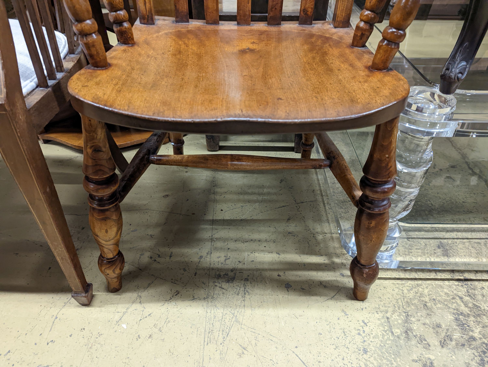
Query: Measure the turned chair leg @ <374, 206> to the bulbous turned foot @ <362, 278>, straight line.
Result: 16.0 cm
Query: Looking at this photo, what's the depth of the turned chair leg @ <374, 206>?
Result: 83.4 cm
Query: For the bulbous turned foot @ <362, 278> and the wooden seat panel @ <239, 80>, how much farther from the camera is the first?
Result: 15.0 cm
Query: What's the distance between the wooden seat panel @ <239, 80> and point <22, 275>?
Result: 63.6 cm
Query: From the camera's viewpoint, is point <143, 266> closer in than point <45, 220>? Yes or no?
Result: no
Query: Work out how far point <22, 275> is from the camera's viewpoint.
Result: 100.8 cm
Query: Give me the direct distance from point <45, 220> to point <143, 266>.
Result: 27.2 cm
